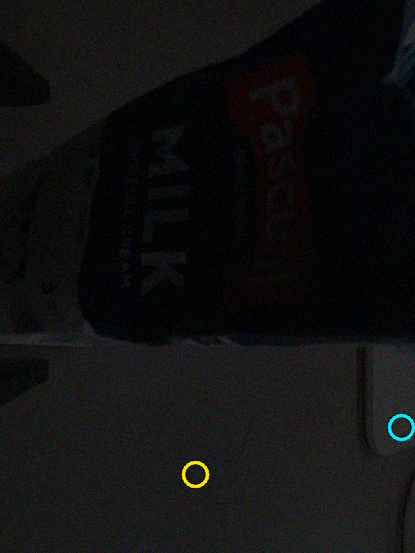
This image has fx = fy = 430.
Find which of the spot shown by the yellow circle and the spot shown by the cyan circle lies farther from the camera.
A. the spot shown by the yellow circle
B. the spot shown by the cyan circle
B. the spot shown by the cyan circle
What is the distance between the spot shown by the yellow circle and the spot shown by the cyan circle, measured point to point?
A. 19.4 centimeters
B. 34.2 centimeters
B. 34.2 centimeters
